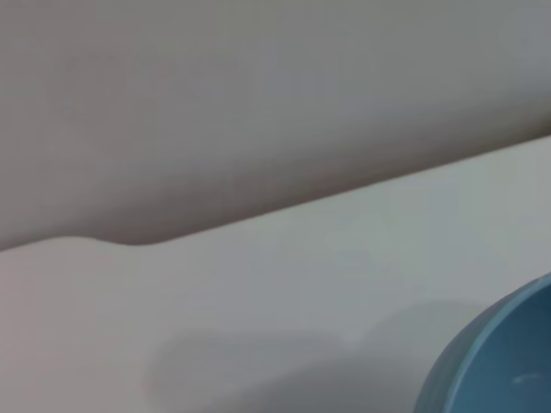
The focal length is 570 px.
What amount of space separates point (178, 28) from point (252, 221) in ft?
0.428

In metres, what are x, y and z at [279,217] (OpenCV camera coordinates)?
(0.003, 0.007, 0.361)

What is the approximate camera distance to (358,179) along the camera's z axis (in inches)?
16.86

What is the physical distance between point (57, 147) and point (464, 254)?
0.789 ft

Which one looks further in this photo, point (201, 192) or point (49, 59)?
point (201, 192)

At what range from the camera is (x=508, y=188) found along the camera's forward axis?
384 mm

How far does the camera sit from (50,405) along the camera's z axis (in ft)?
0.919

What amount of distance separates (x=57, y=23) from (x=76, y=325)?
6.09 inches

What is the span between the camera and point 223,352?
0.301 m

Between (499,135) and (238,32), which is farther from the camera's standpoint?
(499,135)

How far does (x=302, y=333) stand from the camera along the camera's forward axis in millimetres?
310

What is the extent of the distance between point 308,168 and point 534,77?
17.1cm

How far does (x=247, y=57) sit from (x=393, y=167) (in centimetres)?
17.4

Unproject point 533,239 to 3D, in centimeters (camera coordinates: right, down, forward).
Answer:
(15.8, 2.0, 35.7)

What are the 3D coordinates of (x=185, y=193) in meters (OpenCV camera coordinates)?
(-0.058, -0.008, 0.371)

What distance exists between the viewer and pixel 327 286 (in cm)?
33.0

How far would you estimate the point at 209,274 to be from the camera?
33.1cm

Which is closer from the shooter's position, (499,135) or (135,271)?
(135,271)

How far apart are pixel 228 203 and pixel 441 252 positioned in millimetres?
143

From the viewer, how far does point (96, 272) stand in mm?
329

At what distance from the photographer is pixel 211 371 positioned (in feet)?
0.965
